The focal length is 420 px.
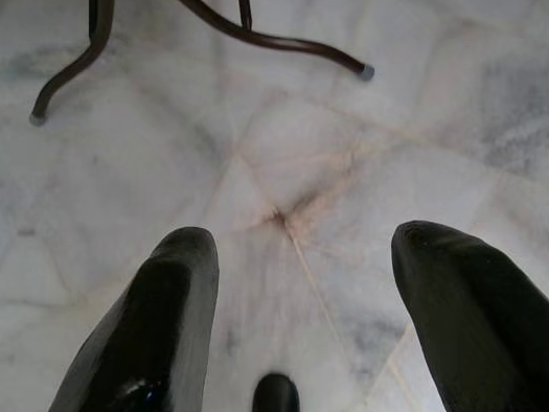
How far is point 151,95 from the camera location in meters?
0.83

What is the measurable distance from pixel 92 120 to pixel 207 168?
271 mm

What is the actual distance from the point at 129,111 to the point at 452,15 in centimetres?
65.9

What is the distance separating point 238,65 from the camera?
82.3cm

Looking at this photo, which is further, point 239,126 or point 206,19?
point 239,126

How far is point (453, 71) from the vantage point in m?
0.79

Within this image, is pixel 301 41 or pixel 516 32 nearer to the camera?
pixel 301 41

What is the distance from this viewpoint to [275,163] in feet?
2.45

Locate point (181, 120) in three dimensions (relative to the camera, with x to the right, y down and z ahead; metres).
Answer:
(-0.178, -0.162, 0.805)

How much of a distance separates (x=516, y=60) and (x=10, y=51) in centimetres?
100.4

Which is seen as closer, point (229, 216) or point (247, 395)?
point (247, 395)

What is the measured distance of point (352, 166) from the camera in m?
0.73

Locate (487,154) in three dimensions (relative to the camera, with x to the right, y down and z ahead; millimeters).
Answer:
(355, -86, 715)

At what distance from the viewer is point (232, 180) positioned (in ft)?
2.45

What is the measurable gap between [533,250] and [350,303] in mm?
295

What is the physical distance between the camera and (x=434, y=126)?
0.74 meters

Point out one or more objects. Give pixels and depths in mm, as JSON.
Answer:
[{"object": "floor", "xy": [346, 161], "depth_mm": 733}]

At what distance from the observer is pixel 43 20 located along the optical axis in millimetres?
893
